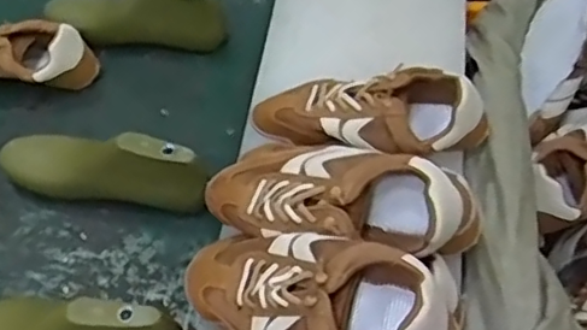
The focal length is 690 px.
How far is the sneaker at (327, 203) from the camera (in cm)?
64.5
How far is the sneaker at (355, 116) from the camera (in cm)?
75.1
